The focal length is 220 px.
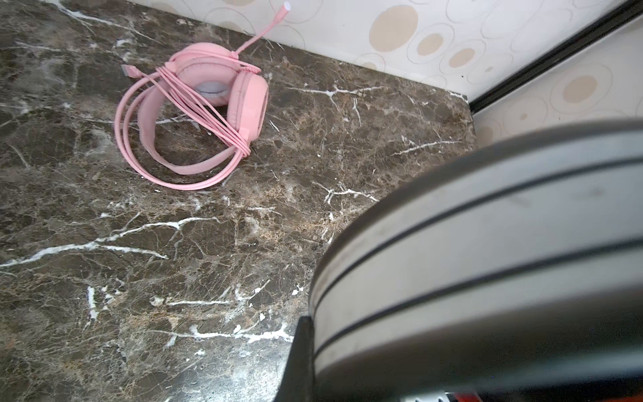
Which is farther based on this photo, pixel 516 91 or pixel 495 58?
pixel 516 91

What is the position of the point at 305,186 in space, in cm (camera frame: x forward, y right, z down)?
(44.3, -2.5, -2.7)

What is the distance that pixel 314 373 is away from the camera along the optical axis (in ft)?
0.203

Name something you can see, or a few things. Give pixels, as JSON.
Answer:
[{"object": "pink headphones", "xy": [208, 101]}, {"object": "boom mic", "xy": [263, 28]}]

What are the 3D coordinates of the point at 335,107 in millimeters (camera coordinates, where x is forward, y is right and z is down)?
(512, 38, -200)

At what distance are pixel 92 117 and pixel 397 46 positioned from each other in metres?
0.609

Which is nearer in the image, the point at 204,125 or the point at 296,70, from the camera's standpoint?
the point at 204,125

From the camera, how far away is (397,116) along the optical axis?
0.582 meters

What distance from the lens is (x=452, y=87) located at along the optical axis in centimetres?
68.8

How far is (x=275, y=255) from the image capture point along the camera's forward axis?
39.2cm

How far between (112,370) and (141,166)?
0.260 metres

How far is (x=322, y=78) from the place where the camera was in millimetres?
516

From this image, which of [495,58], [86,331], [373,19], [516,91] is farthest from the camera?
[516,91]

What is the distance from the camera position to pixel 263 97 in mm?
347

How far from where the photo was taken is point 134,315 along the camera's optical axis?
1.006 ft

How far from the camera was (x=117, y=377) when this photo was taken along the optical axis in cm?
28.8

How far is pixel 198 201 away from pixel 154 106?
0.145 meters

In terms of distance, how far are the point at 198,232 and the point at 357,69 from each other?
1.647 feet
